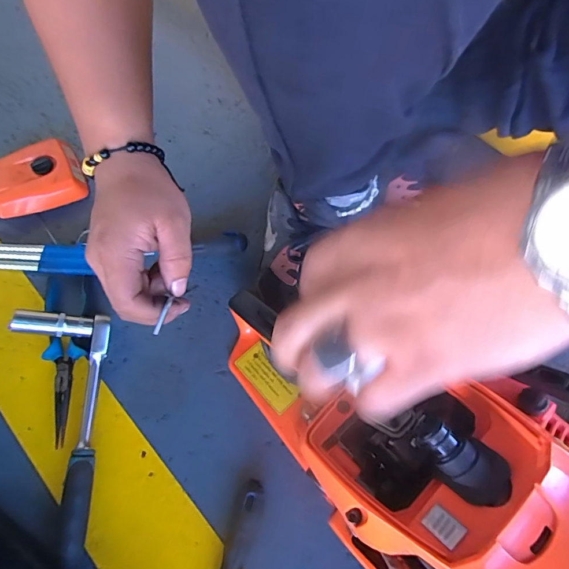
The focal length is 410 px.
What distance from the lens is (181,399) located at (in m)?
0.44

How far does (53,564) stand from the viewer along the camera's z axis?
36.3 cm

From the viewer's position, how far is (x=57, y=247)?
475 millimetres

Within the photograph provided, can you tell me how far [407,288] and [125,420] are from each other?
0.38 m

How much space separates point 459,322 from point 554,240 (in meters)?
0.04

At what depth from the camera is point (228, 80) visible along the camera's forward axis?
614 millimetres

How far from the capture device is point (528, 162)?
143 millimetres

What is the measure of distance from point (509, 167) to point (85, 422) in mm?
429

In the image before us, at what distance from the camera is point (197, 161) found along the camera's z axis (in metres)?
0.56

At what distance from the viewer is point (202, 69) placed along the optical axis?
61.8 cm

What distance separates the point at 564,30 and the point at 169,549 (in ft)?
1.81

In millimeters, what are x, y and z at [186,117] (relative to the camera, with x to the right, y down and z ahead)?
(-144, -244, 586)

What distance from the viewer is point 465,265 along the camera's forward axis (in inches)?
6.00

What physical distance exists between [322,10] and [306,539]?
0.43 metres

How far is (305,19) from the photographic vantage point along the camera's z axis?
158mm

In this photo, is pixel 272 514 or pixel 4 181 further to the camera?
pixel 4 181

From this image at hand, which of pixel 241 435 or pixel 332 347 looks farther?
pixel 241 435

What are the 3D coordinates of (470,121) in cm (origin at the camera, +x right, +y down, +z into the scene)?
(17.3, -15.2, 38.5)

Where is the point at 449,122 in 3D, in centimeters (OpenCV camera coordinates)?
(15.7, -15.4, 39.3)

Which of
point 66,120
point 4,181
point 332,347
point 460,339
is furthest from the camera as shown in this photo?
point 66,120

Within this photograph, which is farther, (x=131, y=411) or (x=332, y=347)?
(x=131, y=411)

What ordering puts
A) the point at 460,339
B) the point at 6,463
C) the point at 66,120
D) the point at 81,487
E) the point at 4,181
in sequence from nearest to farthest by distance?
the point at 460,339
the point at 81,487
the point at 6,463
the point at 4,181
the point at 66,120

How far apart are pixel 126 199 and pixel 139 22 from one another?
151 millimetres
